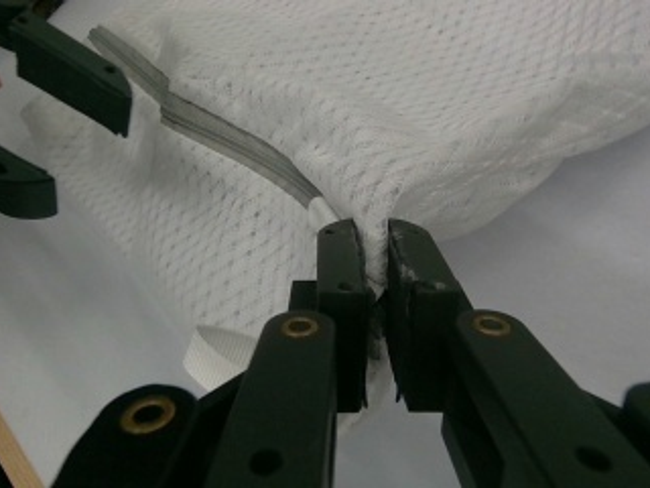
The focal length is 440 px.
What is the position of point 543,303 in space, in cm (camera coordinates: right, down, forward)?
(7.1, 1.9, 14.0)

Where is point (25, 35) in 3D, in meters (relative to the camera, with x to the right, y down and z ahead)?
(-0.103, -0.072, 0.155)

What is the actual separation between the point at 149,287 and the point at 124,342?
2.5cm

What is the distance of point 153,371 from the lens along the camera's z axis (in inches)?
7.14

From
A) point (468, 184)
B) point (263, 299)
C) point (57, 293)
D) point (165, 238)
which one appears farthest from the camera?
point (57, 293)

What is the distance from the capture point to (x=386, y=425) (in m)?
0.143

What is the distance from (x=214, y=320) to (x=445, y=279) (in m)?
0.111

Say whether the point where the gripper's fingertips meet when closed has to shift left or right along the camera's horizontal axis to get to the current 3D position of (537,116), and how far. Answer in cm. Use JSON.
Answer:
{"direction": "right", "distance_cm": 4.8}

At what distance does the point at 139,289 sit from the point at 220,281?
5.3 cm

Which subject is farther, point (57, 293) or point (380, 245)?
point (57, 293)

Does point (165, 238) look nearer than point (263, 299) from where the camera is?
No

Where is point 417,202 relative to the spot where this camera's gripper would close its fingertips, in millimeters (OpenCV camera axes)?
(12, -20, 12)

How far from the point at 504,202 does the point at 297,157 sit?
73mm

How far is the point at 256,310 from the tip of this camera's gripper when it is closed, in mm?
62

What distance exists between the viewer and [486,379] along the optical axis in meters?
0.060

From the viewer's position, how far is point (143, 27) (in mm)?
222

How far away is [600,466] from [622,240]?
116 millimetres

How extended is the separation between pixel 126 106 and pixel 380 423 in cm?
14.6

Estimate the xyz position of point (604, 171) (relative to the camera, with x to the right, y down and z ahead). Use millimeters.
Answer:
(97, -25, 148)

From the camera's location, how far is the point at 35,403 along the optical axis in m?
0.197

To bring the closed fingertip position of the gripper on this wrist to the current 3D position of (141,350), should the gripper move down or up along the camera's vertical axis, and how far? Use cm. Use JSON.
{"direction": "down", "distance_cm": 3.6}

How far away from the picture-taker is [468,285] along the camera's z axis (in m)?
0.150

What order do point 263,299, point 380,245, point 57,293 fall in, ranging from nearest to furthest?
point 380,245
point 263,299
point 57,293

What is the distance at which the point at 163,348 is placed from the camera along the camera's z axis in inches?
7.22

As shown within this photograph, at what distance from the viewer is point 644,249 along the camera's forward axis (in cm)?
13.5

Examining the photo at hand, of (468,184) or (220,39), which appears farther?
(220,39)

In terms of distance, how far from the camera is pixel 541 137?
0.434ft
